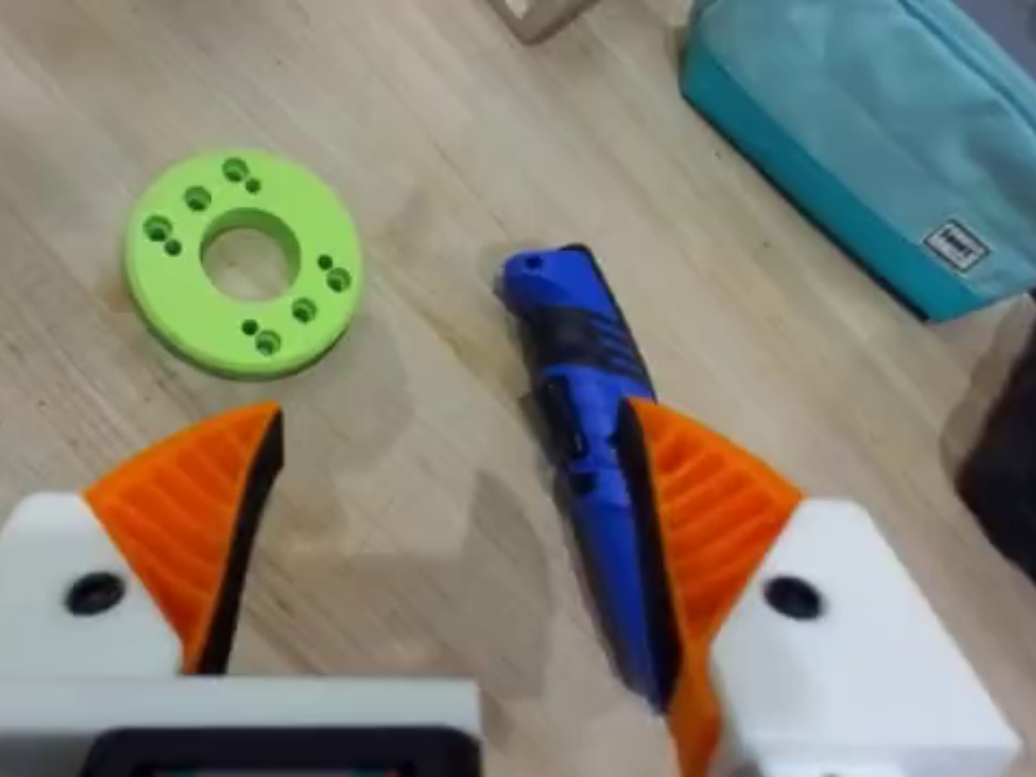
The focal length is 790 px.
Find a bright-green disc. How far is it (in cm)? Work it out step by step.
Location: (234, 191)
Edge pixels: (126, 264), (361, 264)
Apparent size = 361 - 126 = 235 px
Physical size: about 8.7 cm
Distance from the camera = focal length * physical size / apparent size = 790 * 8.7 / 235 = 29.2 cm
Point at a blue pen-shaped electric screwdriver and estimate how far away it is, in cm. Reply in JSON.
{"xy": [588, 367], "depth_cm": 32.3}
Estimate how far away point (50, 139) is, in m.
0.301
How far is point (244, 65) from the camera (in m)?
0.335
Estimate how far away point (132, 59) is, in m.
0.318
